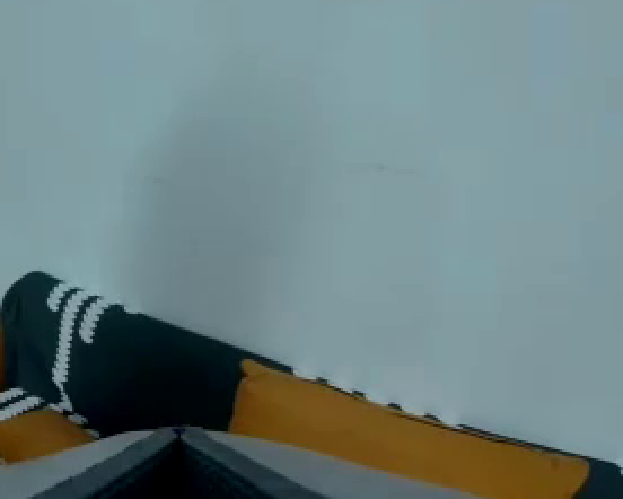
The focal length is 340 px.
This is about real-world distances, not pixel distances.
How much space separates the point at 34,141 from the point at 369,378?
85.4 centimetres

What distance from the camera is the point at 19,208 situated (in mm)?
631

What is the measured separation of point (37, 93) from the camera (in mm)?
557

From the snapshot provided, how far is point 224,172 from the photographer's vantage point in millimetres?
543

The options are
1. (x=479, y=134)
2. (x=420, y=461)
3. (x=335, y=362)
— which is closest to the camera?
(x=420, y=461)

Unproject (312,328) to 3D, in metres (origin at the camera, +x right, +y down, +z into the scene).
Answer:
(0.005, 0.129, 0.572)

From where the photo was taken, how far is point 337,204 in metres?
0.521

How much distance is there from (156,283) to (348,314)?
0.361m

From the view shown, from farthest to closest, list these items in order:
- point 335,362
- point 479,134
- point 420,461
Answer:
point 335,362
point 479,134
point 420,461

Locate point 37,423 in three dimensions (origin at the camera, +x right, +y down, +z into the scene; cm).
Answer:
(-47.2, 33.1, 43.7)

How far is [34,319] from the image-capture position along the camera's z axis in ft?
1.999

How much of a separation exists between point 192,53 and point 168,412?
65.1 cm

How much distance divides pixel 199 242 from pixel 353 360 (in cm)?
32.8

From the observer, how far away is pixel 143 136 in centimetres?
55.0

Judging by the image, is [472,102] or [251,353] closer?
[472,102]

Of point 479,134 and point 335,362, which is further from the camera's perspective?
point 335,362

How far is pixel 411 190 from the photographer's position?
495 mm

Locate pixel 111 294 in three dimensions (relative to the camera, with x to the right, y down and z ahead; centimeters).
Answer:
(-41.9, 9.9, 63.6)

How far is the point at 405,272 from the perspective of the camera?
0.523 metres

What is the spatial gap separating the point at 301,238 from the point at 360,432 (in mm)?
287

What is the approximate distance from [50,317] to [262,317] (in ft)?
1.649

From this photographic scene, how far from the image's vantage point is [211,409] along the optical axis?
0.553 m
